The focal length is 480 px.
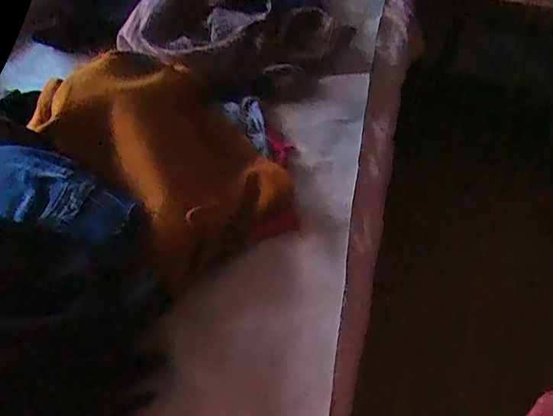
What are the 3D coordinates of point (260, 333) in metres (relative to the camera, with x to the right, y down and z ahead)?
(-0.019, 0.146, 0.552)

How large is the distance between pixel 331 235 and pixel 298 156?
14.0 cm

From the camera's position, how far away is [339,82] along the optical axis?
90.8cm

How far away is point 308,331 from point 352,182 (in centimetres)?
27.5

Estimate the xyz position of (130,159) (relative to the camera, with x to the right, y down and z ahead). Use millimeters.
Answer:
(-174, -58, 566)

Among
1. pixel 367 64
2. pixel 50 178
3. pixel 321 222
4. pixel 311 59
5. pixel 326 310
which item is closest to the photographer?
pixel 50 178

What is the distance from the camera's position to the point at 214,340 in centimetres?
53.0

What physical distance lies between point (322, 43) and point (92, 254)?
0.678 meters

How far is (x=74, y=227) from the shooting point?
48.3cm

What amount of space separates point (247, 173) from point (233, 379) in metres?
0.264

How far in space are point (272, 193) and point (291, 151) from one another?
110mm

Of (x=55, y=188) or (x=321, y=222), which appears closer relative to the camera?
(x=55, y=188)

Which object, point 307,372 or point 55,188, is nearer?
point 55,188

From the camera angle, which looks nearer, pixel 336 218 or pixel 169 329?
pixel 169 329

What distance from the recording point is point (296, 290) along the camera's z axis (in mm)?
598

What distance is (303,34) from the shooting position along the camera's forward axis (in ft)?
3.392

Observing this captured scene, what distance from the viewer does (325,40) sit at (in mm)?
960

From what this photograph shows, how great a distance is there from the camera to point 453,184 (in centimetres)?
41.0

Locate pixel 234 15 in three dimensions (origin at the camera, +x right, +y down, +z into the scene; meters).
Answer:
(-0.071, -0.328, 0.812)

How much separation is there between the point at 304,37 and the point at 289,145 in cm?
41.2

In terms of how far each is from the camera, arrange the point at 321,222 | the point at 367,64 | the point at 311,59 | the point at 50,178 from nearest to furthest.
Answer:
the point at 50,178
the point at 321,222
the point at 367,64
the point at 311,59

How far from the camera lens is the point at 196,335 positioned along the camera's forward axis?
1.726ft

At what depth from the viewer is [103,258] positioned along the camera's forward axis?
498mm
